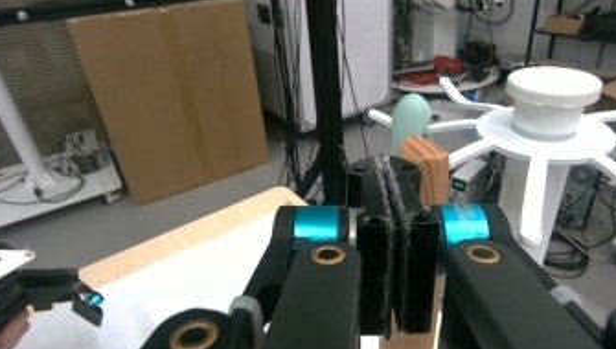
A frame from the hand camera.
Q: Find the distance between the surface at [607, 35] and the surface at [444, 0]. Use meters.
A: approx 1.043 meters
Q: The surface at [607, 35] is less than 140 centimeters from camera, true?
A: No.
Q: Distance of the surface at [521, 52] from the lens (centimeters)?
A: It's 305.2 centimeters away.
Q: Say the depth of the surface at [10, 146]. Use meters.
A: Close to 2.420 meters.
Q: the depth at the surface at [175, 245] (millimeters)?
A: Roughly 772 millimeters.
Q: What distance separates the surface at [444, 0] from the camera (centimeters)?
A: Around 260.4 centimeters.
